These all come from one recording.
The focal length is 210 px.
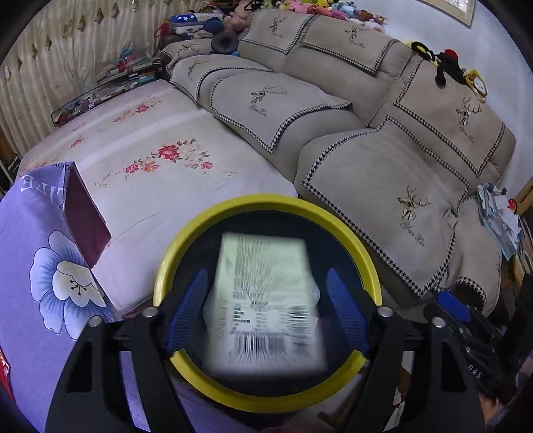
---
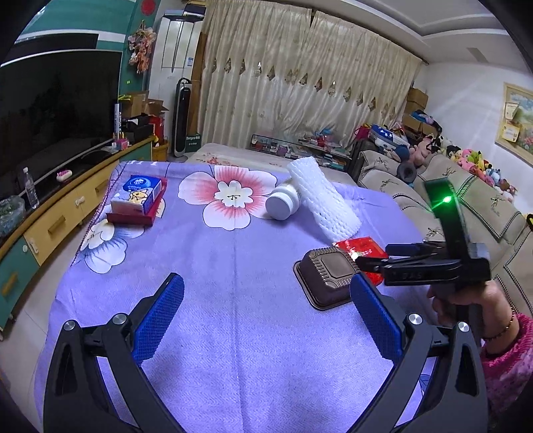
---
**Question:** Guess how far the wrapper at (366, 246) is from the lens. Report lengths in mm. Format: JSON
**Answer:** {"result_mm": 275}

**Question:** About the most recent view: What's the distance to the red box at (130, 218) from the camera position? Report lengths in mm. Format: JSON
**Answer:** {"result_mm": 225}

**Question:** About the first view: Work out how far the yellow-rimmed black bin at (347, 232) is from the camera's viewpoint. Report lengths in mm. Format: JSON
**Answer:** {"result_mm": 229}

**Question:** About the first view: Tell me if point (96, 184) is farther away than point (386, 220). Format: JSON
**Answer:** {"result": true}

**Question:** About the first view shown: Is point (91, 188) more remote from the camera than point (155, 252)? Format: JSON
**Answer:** {"result": true}

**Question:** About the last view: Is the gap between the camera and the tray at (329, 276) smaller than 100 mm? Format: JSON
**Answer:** {"result": false}

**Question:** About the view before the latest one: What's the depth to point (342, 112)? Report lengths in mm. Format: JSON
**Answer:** {"result_mm": 876}

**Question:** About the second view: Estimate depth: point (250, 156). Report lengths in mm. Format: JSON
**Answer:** {"result_mm": 2220}

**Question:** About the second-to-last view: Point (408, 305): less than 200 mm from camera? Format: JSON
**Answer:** {"result": false}

